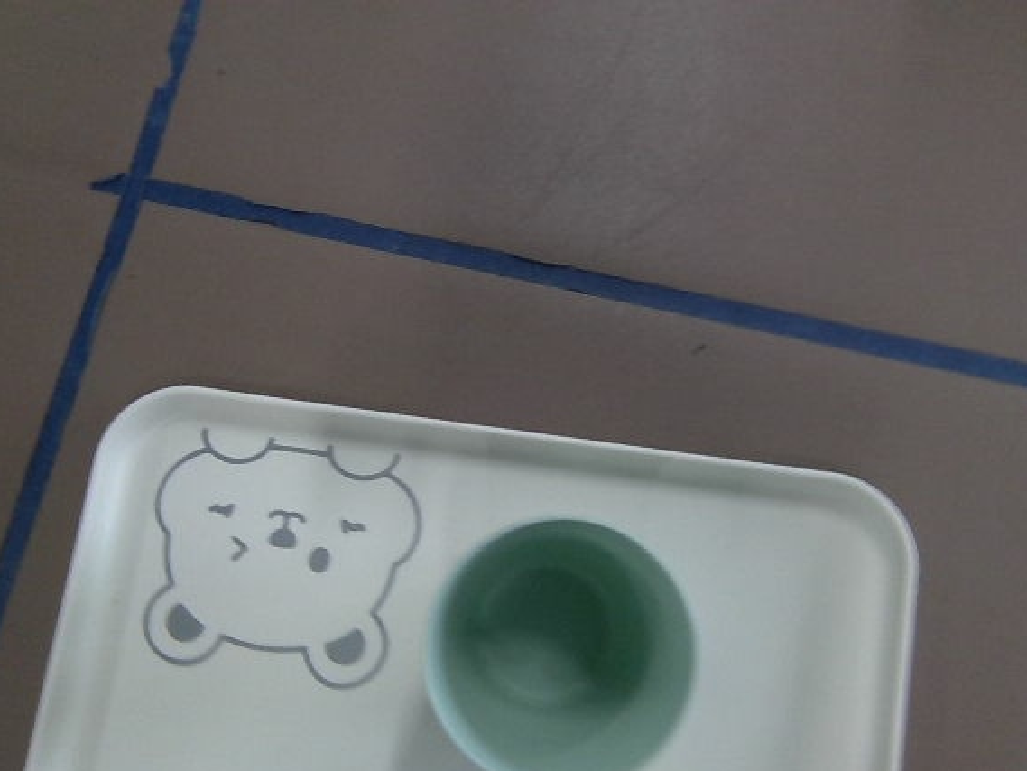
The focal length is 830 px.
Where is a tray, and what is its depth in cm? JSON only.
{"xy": [235, 714], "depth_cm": 30.9}
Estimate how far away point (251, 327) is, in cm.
33.4
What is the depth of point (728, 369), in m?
0.328
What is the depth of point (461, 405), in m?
0.327
